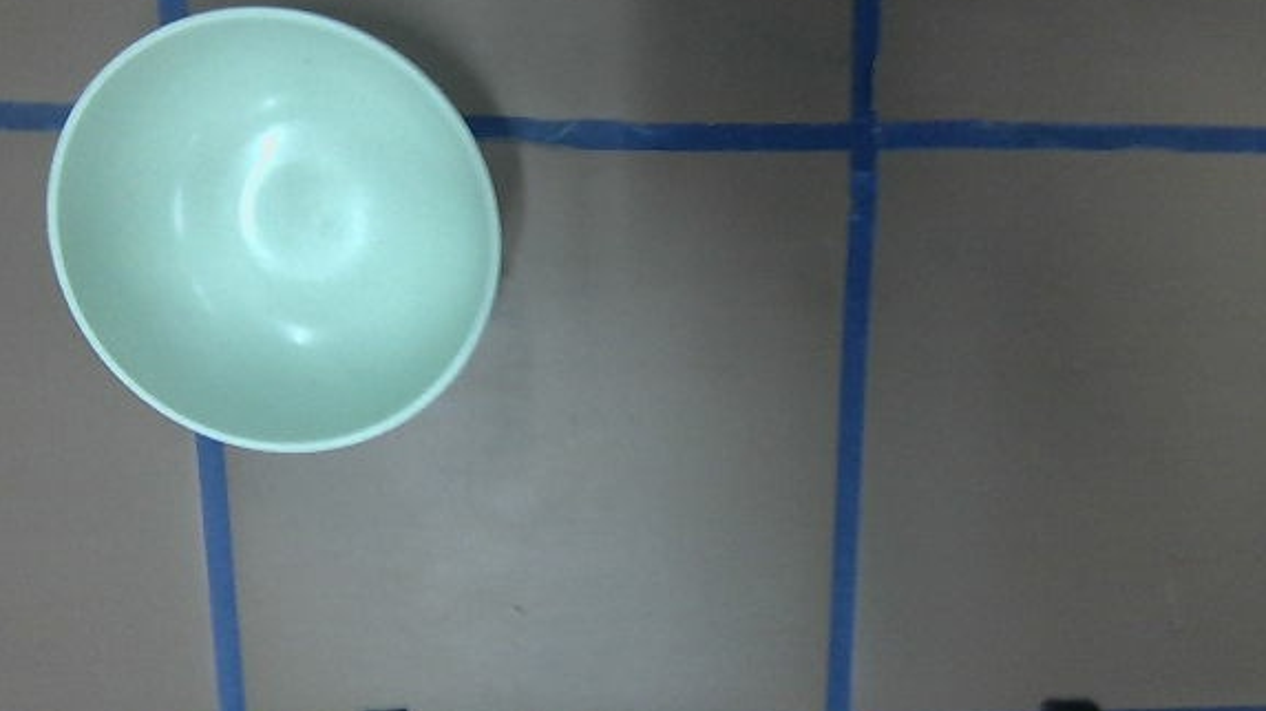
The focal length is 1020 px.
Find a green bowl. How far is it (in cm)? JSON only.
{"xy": [277, 232], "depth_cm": 36.0}
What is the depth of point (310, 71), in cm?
33.6
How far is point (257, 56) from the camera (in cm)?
32.4
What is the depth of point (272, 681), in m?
0.404
